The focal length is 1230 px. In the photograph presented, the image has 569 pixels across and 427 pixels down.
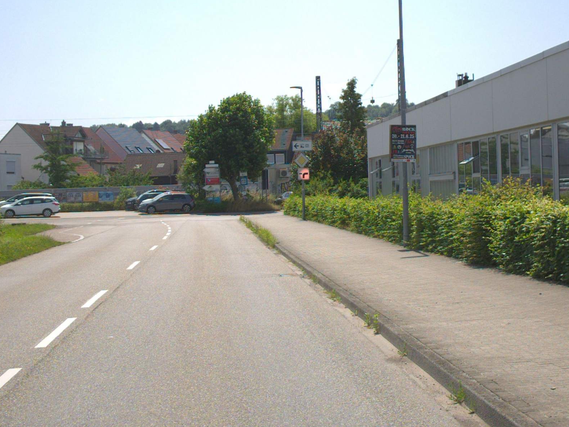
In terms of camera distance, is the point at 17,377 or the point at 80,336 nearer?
the point at 17,377

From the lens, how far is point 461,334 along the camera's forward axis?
11.8 metres

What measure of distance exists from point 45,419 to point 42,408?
324mm

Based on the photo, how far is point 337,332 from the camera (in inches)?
532

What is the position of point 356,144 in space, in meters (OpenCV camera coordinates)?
(4.35, -4.13, 74.68)

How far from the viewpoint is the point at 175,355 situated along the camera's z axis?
37.7 feet

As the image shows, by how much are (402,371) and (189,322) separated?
15.2 feet

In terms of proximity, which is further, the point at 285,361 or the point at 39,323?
the point at 39,323

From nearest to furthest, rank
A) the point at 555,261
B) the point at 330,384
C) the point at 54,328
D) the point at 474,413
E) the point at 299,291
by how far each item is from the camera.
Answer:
the point at 474,413
the point at 330,384
the point at 54,328
the point at 555,261
the point at 299,291

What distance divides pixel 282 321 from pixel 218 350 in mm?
2916

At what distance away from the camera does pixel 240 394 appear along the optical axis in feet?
30.6

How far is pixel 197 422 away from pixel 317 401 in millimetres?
1160

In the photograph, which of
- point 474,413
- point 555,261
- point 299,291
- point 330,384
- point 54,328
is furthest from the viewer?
point 299,291

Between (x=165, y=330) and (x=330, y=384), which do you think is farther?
(x=165, y=330)

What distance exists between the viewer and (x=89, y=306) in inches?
656

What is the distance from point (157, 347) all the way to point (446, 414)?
4422mm

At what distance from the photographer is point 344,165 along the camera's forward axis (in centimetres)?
7453

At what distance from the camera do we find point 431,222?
91.3 ft

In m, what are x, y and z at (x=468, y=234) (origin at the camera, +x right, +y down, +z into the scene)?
(3.49, 0.38, 23.34)

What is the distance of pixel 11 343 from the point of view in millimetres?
12809

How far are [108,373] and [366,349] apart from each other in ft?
8.74

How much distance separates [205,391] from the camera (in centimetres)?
952

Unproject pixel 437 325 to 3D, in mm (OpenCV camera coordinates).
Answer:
(1585, 1151, 12739)
